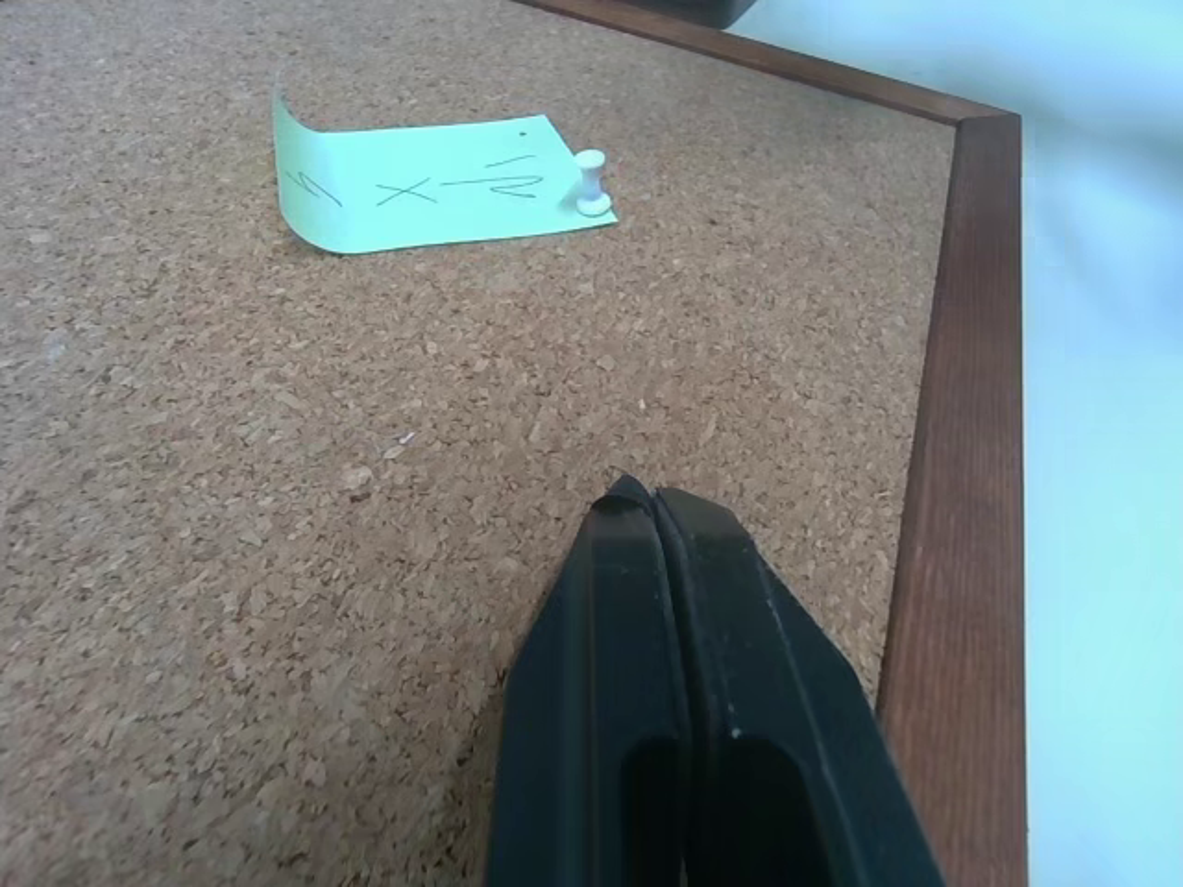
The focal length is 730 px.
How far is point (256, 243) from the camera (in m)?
0.140
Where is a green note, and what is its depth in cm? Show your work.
Pixel: (376, 189)
Endpoints: (279, 170), (573, 196)
Size in pixels = √((573 - 279)² + (196 - 170)²) = 295 px
Real size ≈ 6.4 cm
Distance from the camera = focal length × real size / size in pixels = 730 × 6.4 / 295 = 15.8 cm
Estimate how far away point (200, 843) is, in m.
0.075
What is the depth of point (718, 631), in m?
0.068
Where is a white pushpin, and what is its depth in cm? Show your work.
Pixel: (594, 202)
Endpoints: (592, 150), (594, 214)
Size in pixels = √((594 - 592)² + (214 - 150)²) = 64 px
Real size ≈ 1.3 cm
Distance from the camera = focal length × real size / size in pixels = 730 × 1.3 / 64 = 14.8 cm
